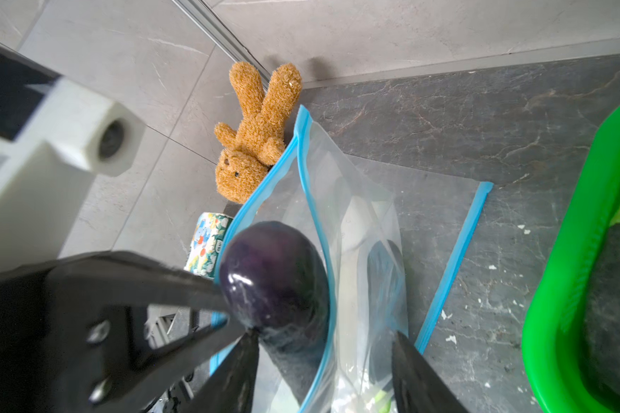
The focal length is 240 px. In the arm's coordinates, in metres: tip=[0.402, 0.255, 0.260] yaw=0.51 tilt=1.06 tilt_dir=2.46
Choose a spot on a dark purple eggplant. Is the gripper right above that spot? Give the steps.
Dark purple eggplant: at (275, 278)
Where the gripper would land: (444, 342)
Offset right in the picture ≈ -0.006 m
Offset up in the picture ≈ 0.020 m
Picture right, in the arm's axes = (cos(yaw), sin(yaw)) = (cos(0.51), sin(0.51)) = (0.873, 0.488)
Picture up, in the arm's axes = (-sin(yaw), cos(yaw)) = (-0.488, 0.873)
Move = offset right × picture right + offset up × picture up = -0.006 × (0.873, 0.488) + 0.020 × (-0.488, 0.873) = (-0.015, 0.015) m
New position = tip + move = (0.402, 0.255) + (-0.015, 0.015) = (0.387, 0.270) m
Length of the move = √((-0.015)² + 0.015²) = 0.021 m
Lined up (within 0.02 m)? 0.021 ≥ 0.02, so no
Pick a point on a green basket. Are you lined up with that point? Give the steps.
Green basket: at (588, 216)
Where the gripper would land: (444, 342)
Offset right in the picture ≈ 0.131 m
Offset up in the picture ≈ 0.078 m
Picture right, in the arm's axes = (cos(yaw), sin(yaw)) = (cos(0.51), sin(0.51)) = (0.873, 0.488)
Picture up, in the arm's axes = (-sin(yaw), cos(yaw)) = (-0.488, 0.873)
Move = offset right × picture right + offset up × picture up = 0.131 × (0.873, 0.488) + 0.078 × (-0.488, 0.873) = (0.076, 0.132) m
New position = tip + move = (0.402, 0.255) + (0.076, 0.132) = (0.478, 0.387) m
Length of the move = √(0.076² + 0.132²) = 0.152 m
Lined up (within 0.02 m)? 0.152 ≥ 0.02, so no
